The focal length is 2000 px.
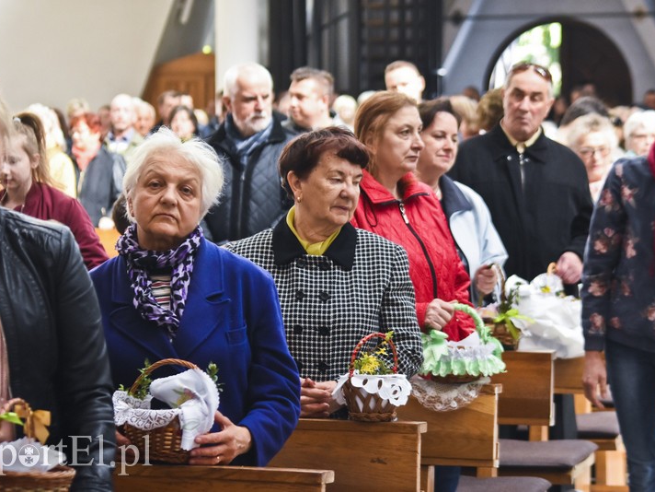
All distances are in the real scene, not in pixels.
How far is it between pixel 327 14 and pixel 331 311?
23927 mm

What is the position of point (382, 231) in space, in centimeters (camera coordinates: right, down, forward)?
(20, -5, 733)

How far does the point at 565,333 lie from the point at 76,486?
514 cm

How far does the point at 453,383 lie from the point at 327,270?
34.6 inches

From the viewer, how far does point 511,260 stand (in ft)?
31.8

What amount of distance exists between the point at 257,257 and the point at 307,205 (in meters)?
0.24

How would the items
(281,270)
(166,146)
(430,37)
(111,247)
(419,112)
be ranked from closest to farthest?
(166,146) → (281,270) → (419,112) → (111,247) → (430,37)

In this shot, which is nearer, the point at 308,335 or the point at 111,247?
the point at 308,335

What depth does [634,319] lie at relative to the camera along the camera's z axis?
693 cm

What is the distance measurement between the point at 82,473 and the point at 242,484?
0.90 meters

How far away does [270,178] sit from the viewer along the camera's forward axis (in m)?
9.38

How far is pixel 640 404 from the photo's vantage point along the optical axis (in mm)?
6951

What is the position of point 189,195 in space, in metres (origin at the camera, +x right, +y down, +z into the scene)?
(-0.36, -0.13, 5.26)

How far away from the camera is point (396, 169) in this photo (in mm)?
7530

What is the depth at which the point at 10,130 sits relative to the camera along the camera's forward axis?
3880mm

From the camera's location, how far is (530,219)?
9642 millimetres

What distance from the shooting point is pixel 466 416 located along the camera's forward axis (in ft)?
23.0

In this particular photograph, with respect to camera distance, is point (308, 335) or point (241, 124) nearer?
point (308, 335)

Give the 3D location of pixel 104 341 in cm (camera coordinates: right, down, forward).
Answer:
(-45, 19, 402)

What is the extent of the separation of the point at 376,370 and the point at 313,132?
98 centimetres

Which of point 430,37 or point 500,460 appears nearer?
point 500,460

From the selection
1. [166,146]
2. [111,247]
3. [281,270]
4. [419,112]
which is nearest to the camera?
[166,146]

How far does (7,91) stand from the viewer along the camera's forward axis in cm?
2623
